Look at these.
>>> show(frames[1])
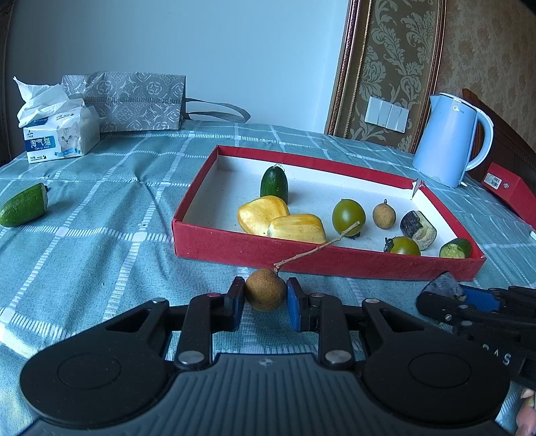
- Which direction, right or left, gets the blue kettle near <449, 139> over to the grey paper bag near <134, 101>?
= left
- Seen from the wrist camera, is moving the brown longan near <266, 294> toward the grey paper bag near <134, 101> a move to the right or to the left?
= left
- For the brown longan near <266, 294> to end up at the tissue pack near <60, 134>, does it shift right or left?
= left
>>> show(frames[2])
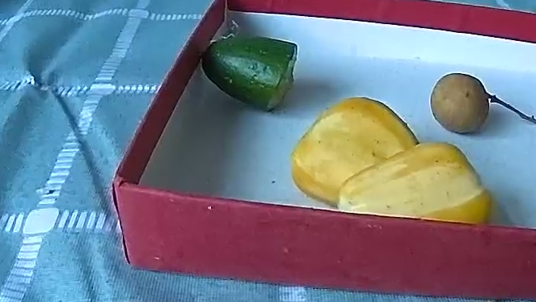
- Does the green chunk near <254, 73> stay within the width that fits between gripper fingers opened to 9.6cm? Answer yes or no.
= Yes.
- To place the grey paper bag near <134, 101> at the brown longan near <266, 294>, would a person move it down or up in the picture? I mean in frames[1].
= down
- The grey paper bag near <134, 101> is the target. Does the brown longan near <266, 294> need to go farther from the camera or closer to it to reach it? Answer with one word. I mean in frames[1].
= farther
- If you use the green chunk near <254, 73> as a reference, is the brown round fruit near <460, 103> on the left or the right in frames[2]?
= right
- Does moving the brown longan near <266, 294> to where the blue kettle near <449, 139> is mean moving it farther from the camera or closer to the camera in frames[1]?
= farther
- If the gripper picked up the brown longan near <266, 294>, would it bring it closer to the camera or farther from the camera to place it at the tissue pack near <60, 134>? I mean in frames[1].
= farther
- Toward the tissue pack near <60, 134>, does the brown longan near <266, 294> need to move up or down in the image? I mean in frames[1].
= up
